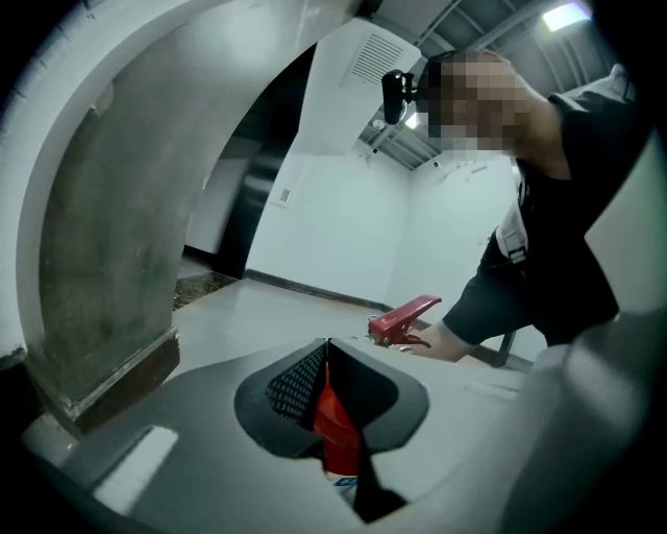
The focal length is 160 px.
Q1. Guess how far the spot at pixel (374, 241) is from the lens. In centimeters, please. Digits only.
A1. 279

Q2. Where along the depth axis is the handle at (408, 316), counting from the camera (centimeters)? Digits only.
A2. 14

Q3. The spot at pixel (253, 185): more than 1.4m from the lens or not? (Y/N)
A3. Y

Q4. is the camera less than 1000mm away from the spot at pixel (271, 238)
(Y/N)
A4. N

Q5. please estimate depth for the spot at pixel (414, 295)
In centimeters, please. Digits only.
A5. 227

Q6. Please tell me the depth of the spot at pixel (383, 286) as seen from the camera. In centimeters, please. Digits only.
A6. 290

